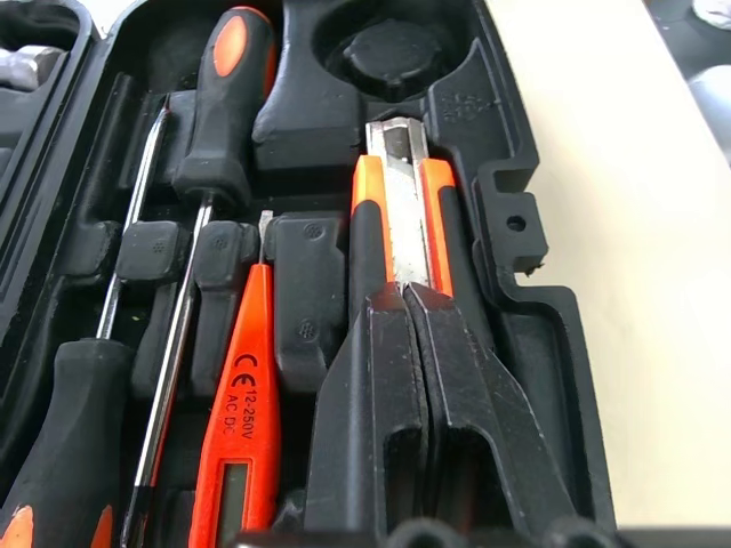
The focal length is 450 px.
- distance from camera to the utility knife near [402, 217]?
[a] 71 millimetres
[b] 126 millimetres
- b
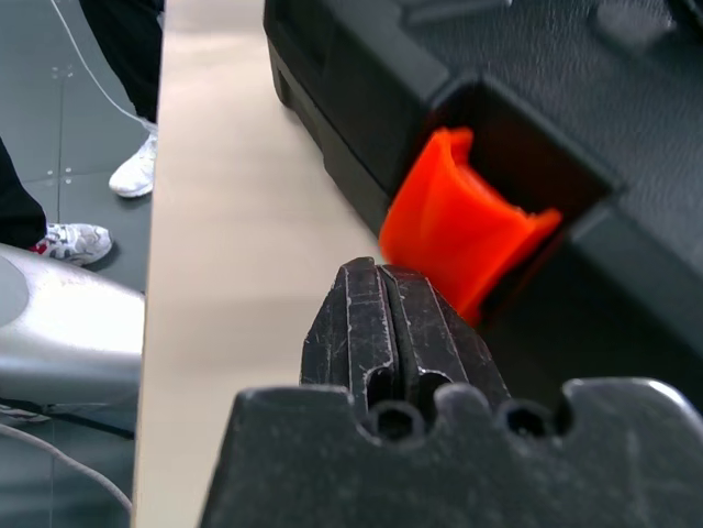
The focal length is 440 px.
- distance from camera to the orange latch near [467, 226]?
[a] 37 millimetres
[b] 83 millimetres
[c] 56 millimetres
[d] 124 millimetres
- b
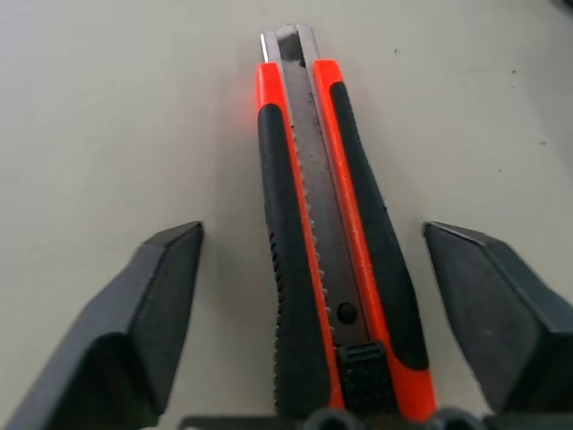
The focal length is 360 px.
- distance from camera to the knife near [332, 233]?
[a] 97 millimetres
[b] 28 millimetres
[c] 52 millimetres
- a
